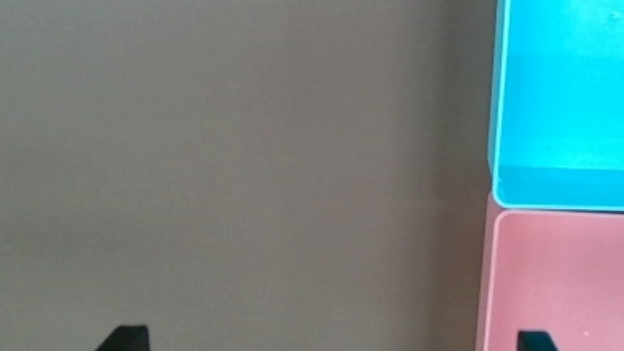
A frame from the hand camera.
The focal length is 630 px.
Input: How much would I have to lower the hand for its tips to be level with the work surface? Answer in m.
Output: Roughly 0.453 m
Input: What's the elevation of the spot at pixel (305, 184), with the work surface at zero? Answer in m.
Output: Roughly 0.000 m
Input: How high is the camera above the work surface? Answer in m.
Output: Roughly 0.602 m
